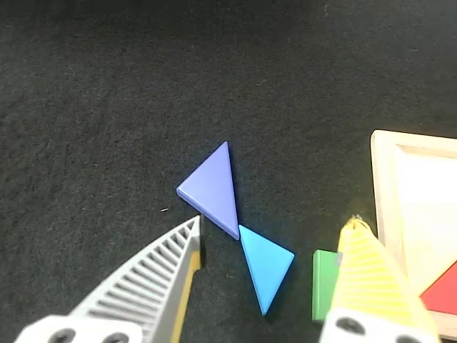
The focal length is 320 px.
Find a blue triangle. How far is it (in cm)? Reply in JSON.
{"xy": [265, 266], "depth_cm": 17.2}
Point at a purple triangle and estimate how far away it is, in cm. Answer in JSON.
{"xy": [212, 189], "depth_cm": 19.6}
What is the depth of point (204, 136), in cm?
22.4
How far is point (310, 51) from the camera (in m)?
0.264
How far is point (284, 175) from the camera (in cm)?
20.7
